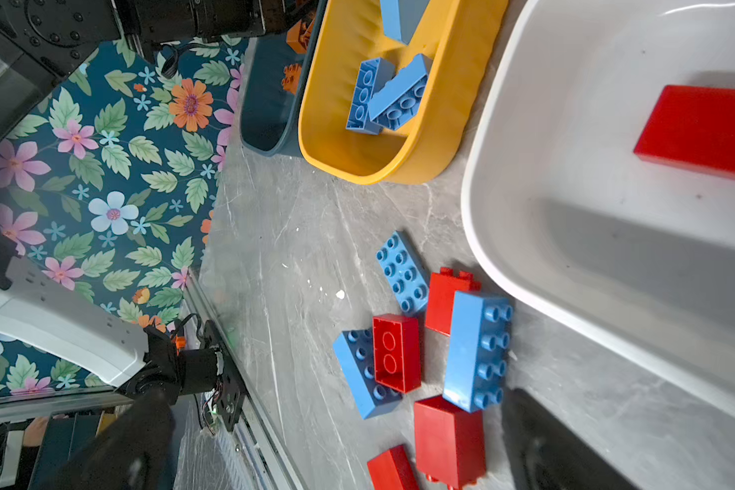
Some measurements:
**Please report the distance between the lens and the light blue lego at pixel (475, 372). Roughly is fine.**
8 inches

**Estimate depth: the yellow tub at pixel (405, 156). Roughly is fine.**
9 inches

